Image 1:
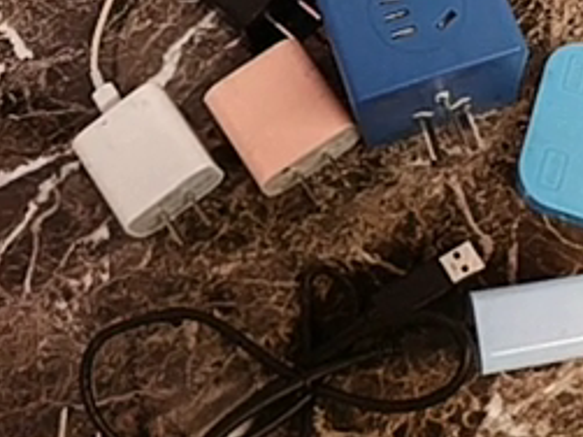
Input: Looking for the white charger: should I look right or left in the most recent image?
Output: left
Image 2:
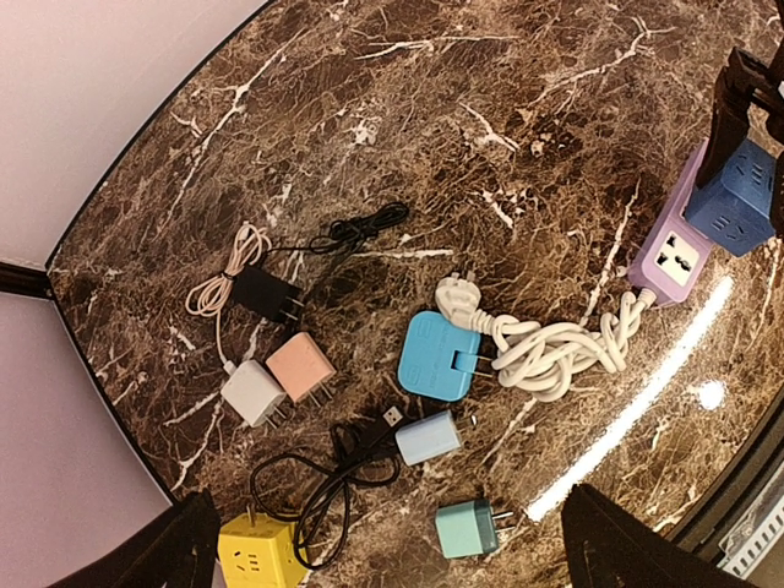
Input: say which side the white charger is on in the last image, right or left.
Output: left
